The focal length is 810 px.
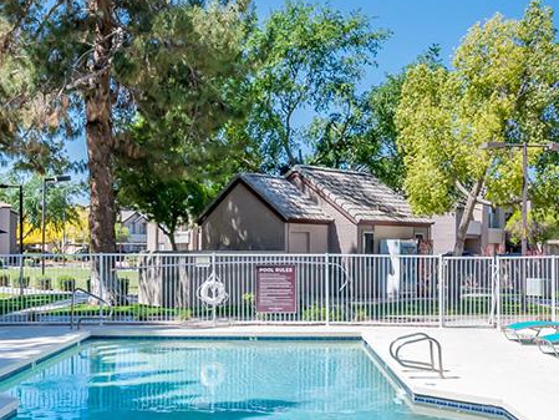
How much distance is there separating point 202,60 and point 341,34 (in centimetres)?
2612

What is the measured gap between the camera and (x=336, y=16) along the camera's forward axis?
152 feet

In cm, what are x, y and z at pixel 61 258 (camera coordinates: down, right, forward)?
(128, -550, 2081)

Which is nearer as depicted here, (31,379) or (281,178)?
(31,379)

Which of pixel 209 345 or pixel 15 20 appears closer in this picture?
pixel 209 345

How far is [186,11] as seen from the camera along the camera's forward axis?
21143 mm

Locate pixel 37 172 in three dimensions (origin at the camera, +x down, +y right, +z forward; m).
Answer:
(-1.17, -7.94, 27.44)

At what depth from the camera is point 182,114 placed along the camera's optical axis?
23184 millimetres

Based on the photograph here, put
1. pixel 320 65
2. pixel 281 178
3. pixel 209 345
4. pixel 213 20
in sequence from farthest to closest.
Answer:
pixel 320 65, pixel 281 178, pixel 213 20, pixel 209 345

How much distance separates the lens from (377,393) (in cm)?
1179

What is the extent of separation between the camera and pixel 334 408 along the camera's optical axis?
10.8 meters

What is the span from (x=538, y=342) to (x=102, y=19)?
1496cm

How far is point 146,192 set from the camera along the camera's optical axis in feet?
108

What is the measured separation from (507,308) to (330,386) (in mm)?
8905

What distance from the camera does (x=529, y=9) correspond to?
24.6m

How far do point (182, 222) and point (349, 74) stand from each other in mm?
14022

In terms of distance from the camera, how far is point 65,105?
22.3m

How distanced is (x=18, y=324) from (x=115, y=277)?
3.18 meters

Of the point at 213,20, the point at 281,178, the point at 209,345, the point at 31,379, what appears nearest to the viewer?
the point at 31,379

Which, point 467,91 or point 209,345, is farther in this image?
point 467,91

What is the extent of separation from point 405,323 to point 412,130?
8.98 meters

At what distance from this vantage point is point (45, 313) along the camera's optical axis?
2134 cm

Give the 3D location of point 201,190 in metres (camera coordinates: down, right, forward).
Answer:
(-0.83, -3.47, 36.82)
